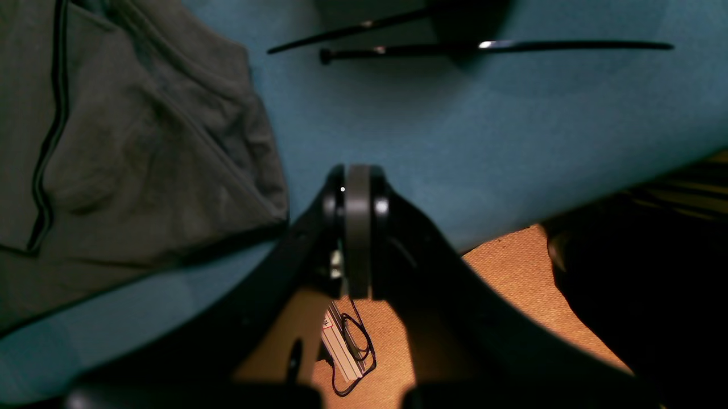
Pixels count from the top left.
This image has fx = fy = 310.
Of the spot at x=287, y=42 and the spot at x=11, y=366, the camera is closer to the spot at x=287, y=42.
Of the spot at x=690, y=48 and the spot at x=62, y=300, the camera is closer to the spot at x=690, y=48.
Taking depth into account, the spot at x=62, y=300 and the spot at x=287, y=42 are 22 centimetres apart.
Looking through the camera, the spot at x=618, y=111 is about 14 centimetres away.
